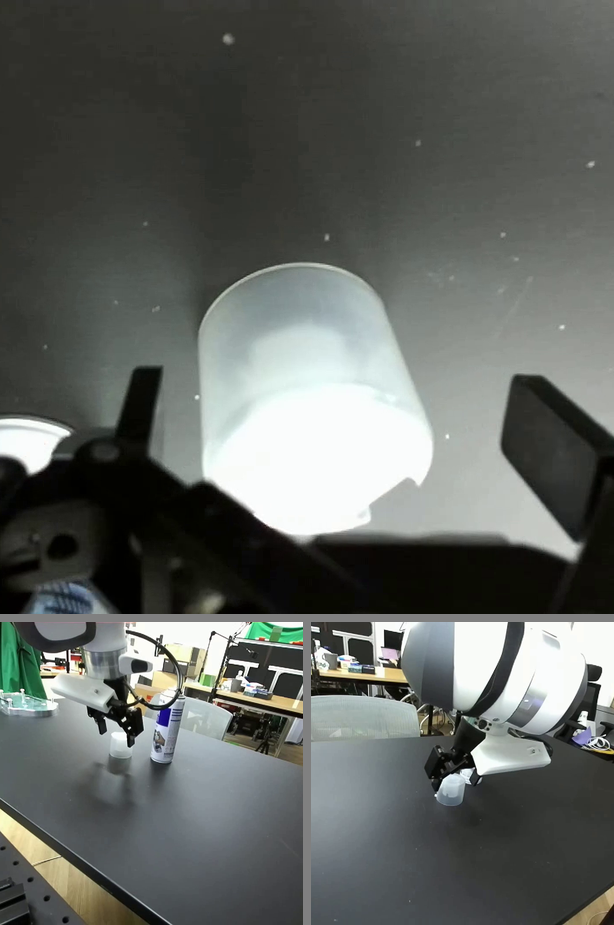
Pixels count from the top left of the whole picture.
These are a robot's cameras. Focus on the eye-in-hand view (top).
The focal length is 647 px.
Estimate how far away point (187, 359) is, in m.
0.21
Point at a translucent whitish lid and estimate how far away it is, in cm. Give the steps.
Pixel: (306, 327)
Opposite edges: (248, 275), (347, 528)
Span in the image = sqrt((347 - 248)**2 + (528 - 275)**2) = 272 px
Physical span ~ 7.5 cm
Depth = focal length * physical span / span in the image = 647 * 7.5 / 272 = 17.8 cm
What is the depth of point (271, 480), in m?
0.16
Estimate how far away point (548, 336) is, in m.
0.21
